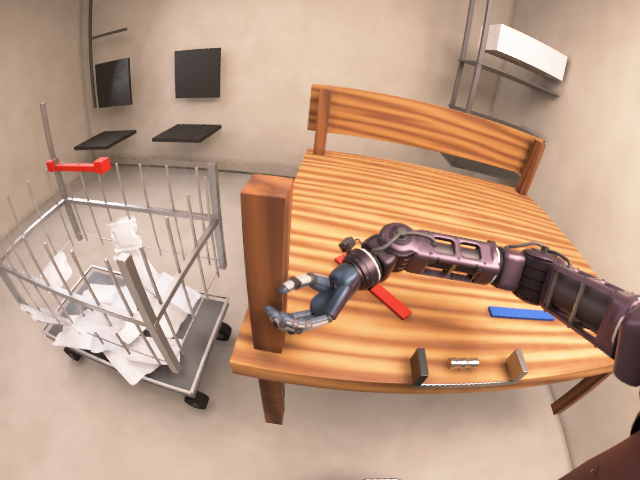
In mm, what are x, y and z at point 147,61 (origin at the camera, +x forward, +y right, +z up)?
(2188, -1751, 1812)

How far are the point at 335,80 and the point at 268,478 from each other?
2.751 metres

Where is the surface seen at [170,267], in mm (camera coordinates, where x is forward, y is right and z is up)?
(1696, -964, -177)

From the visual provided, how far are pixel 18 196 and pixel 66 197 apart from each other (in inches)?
78.04

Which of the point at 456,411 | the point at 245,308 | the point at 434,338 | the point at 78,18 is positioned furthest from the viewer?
the point at 78,18

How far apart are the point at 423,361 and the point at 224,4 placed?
9.532ft

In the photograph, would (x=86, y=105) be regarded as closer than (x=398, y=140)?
No

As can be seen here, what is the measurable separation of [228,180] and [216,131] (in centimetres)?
51.3

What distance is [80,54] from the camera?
2042 millimetres

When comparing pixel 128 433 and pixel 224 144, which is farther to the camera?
pixel 224 144

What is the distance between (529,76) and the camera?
5.249ft

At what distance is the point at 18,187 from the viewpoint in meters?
1.728

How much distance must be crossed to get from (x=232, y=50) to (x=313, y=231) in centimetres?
231.7

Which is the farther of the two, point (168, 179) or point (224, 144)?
point (224, 144)

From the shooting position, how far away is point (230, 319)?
1.451m

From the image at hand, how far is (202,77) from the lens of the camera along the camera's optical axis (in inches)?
87.76

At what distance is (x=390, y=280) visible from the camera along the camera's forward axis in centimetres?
65.1

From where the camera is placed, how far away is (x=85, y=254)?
65.16 inches

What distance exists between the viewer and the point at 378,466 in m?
0.908

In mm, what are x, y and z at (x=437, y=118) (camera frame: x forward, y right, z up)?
(1179, 540, 558)

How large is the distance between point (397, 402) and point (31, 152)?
3.749 metres

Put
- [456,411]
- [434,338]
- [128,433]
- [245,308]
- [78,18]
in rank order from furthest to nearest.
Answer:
[78,18] → [245,308] → [456,411] → [128,433] → [434,338]

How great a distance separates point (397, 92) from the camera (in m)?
2.291
